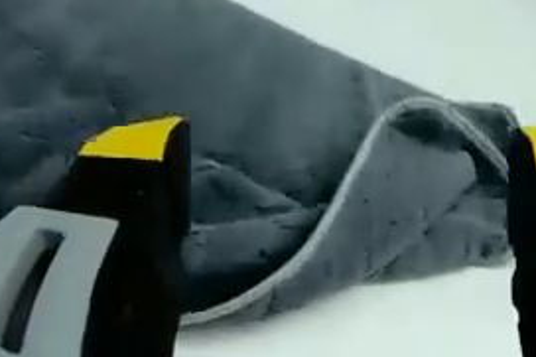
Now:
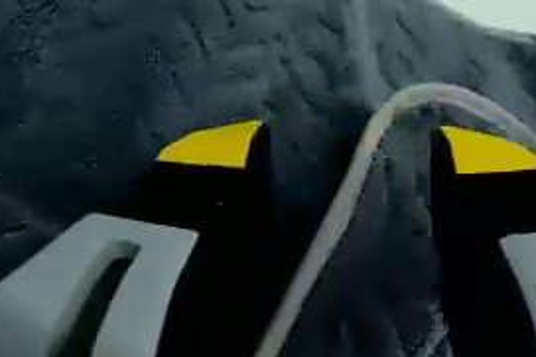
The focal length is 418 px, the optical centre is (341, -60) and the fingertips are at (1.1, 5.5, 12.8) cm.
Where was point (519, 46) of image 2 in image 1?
[481, 111]
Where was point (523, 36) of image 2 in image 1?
[484, 104]
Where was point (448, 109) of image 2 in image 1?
[441, 119]
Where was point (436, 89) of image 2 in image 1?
[430, 101]
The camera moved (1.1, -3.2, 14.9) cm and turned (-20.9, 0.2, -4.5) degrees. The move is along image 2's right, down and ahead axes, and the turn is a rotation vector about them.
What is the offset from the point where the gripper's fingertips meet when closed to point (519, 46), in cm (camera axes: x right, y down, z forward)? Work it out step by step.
In image 1: (481, 111)
Lens distortion: too large to triangulate
Estimated depth: about 23.3 cm
Right of the camera: about 10.8 cm
Down from the camera: about 6.5 cm
Offset = (right, down, depth) - fingertips = (10.8, 6.5, 23.3) - (1.1, 5.5, 12.8) = (9.7, 1.0, 10.5) cm
Would the fingertips close on that exact spot? no
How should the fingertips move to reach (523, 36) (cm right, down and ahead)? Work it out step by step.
In image 1: (484, 104)
Lens distortion: too large to triangulate
Estimated depth: about 23.8 cm
Right of the camera: about 11.3 cm
Down from the camera: about 6.0 cm
Offset = (right, down, depth) - fingertips = (11.3, 6.0, 23.8) - (1.1, 5.5, 12.8) = (10.2, 0.5, 11.0) cm
Would the fingertips close on that exact spot? no
